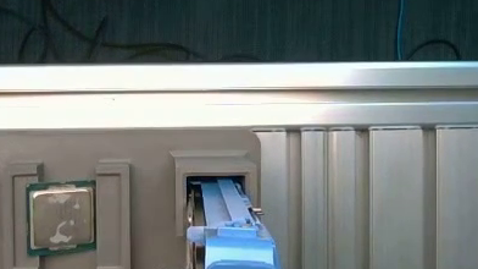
Turning the picture 90 degrees anticlockwise into portrait, which half would hold the grey fixture plate at [143, 160], the bottom or top?

bottom

Suppose one were moved onto the camera's line of sight to the other, both keeping their distances. Which of the disk or the CPU chip at [62, 215] would do the blocking?

the disk

Which vertical line of a 3x3 composition grid lies farther from the CPU chip at [62, 215]: left or right?

right

When rendering a z-buffer whose values increase with distance from the camera, which has the smaller value, the CPU chip at [62, 215] or the disk?

the disk

If the disk drifted to the left in the image, would it gain clearance from the CPU chip at [62, 215]?

no

Is the left half of the image free of the part of the grey fixture plate at [143, 160]?

no

